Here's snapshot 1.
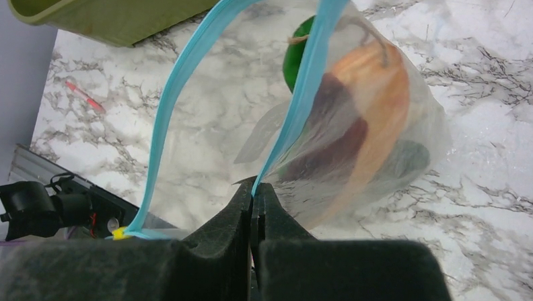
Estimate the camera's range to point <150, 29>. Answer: Roughly 49.0 cm from the viewpoint.
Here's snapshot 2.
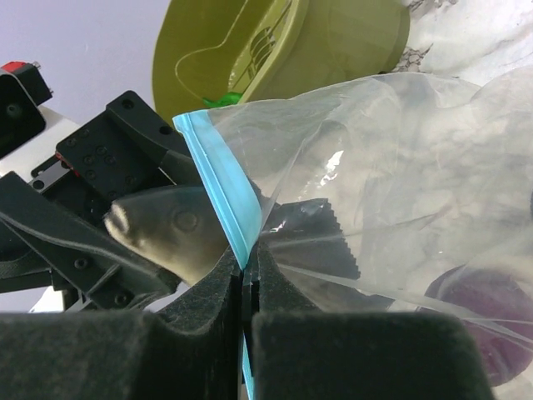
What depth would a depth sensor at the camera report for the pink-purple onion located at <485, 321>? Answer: That's 27.4 cm.
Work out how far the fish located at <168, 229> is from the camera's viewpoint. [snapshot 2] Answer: 17.4 cm, roughly.
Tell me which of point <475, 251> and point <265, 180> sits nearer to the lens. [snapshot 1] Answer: It looks like point <265, 180> is nearer.
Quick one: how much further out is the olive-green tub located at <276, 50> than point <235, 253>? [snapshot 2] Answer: 18.4 cm behind.
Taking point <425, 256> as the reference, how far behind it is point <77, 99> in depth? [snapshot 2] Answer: Just about 39.5 cm.
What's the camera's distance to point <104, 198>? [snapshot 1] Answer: Roughly 55.9 cm from the viewpoint.
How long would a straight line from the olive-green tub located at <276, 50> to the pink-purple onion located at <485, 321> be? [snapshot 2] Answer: Just about 27.3 cm.
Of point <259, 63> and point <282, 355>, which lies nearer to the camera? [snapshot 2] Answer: Point <282, 355> sits closer.
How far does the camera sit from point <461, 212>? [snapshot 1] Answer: 32.7 cm from the camera.
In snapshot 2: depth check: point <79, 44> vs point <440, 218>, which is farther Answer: Point <79, 44> sits farther back.
